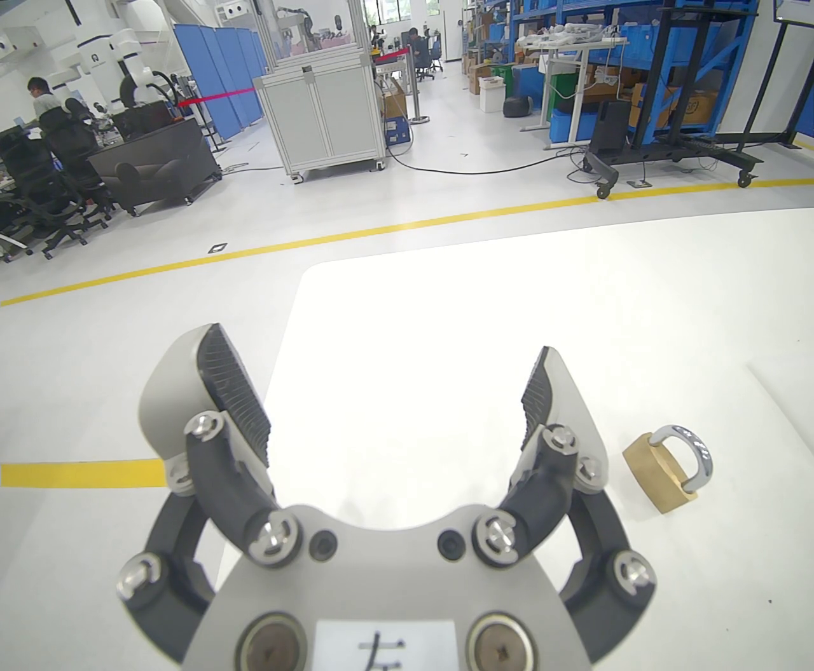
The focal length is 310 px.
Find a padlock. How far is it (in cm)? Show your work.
Pixel: (667, 467)
Endpoints: (653, 432), (693, 500)
Apparent span = √((693 - 653)² + (500 - 432)²) = 79 px
True span ≈ 4.7 cm
Depth = focal length × true span / apparent span = 310 × 4.7 / 79 = 18.4 cm
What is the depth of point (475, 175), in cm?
253.7
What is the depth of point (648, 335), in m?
0.292
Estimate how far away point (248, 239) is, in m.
2.415
